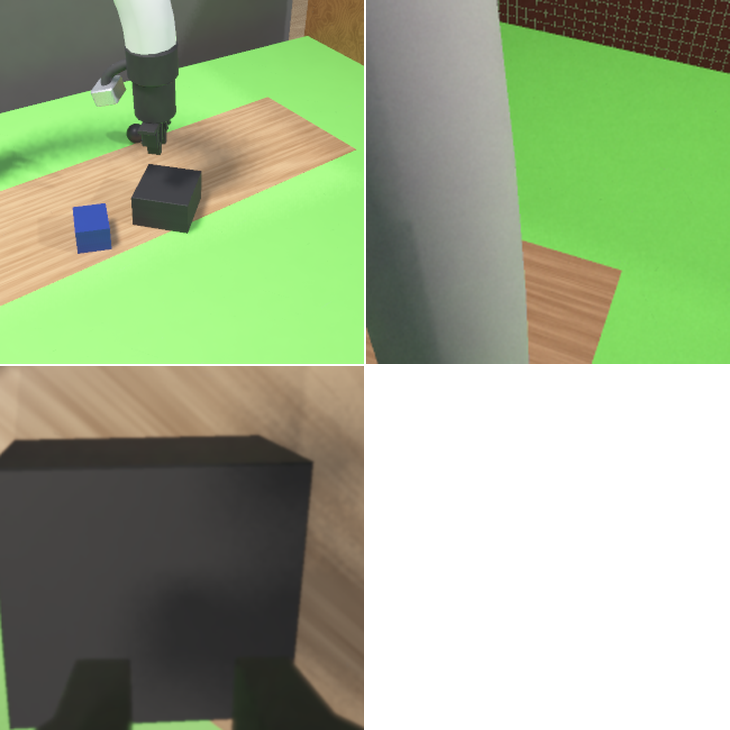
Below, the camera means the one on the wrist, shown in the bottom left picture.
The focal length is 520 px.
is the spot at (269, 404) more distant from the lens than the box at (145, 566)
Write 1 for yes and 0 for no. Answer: 1
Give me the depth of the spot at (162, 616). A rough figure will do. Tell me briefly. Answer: Approximately 15 centimeters.
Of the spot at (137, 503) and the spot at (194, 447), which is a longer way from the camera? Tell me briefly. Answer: The farther one is the spot at (194, 447).
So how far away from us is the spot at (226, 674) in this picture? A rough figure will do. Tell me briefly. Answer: Around 16 centimeters.
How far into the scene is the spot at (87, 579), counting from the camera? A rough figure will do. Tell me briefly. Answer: Maybe 15 centimeters.
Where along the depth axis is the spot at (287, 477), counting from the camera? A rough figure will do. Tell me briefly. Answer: Roughly 14 centimeters.
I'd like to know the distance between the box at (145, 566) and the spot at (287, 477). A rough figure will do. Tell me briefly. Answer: They're about 5 centimeters apart.
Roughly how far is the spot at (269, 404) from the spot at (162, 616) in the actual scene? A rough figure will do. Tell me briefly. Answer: Close to 9 centimeters.
